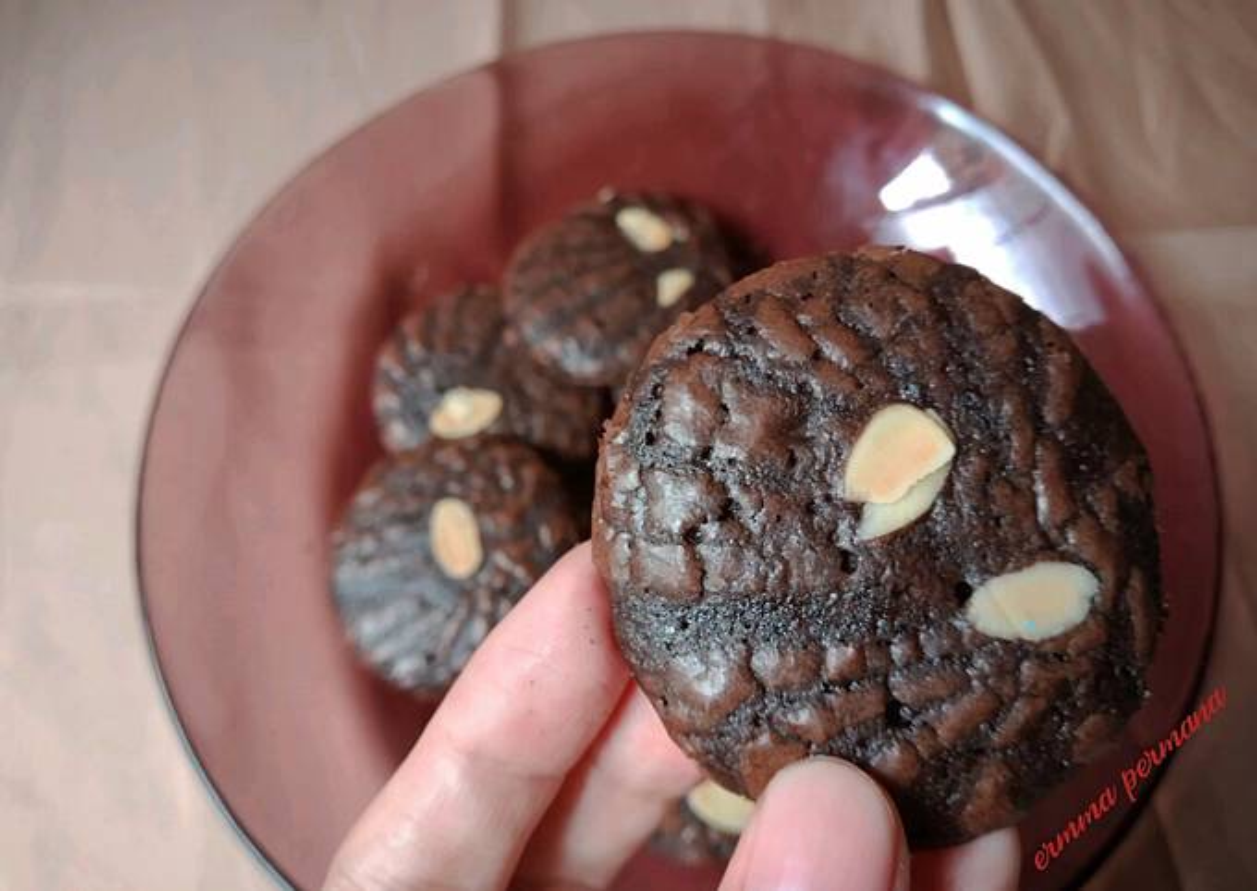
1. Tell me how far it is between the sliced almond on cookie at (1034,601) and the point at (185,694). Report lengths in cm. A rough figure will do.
Roughly 12 cm.
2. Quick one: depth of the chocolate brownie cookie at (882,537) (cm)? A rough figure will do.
Maybe 18 cm.
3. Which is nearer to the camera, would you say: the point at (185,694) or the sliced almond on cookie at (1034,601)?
The sliced almond on cookie at (1034,601) sits closer.
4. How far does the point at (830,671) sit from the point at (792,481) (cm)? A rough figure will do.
About 2 cm.
